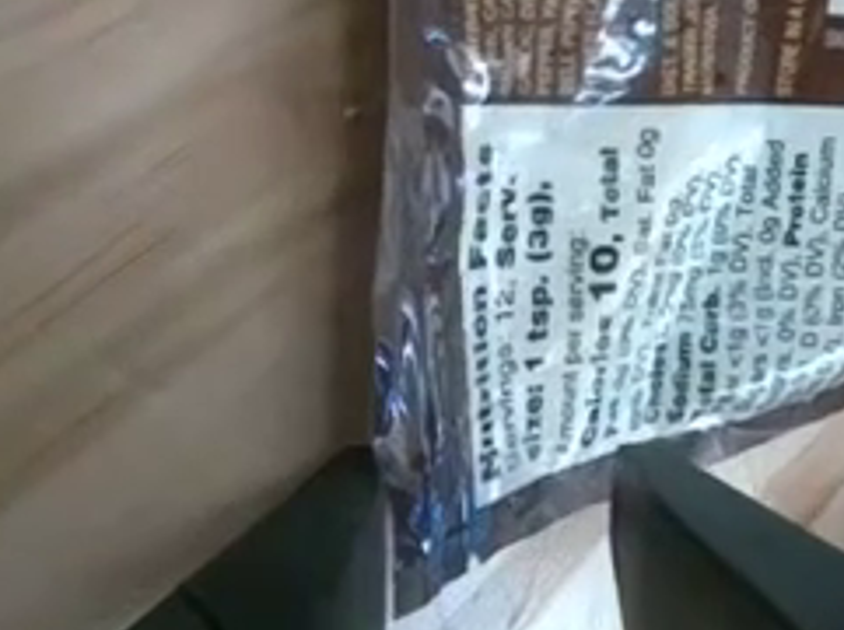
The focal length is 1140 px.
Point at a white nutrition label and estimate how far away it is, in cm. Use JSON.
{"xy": [677, 225], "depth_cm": 12.8}
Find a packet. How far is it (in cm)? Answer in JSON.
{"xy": [796, 127], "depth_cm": 13.2}
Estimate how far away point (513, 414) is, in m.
0.123
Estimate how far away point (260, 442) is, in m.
0.102
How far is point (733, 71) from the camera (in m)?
0.127
